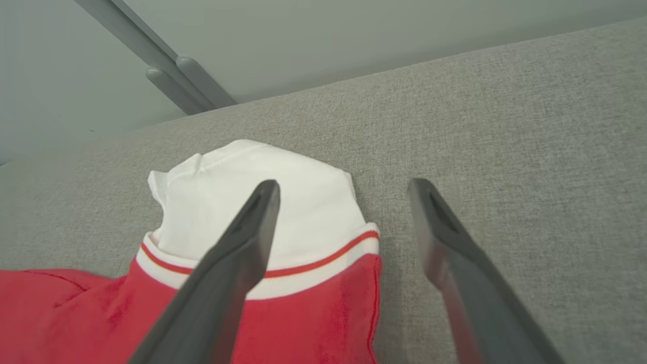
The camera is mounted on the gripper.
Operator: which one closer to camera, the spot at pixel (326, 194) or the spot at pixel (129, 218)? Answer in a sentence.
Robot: Of the spot at pixel (326, 194) and the spot at pixel (129, 218), the shallower in depth is the spot at pixel (326, 194).
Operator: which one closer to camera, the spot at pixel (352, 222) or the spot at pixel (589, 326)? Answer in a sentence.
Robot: Of the spot at pixel (352, 222) and the spot at pixel (589, 326), the shallower in depth is the spot at pixel (589, 326).
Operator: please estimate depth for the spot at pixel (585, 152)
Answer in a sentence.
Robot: Relative to the camera, the spot at pixel (585, 152) sits at a depth of 0.146m.
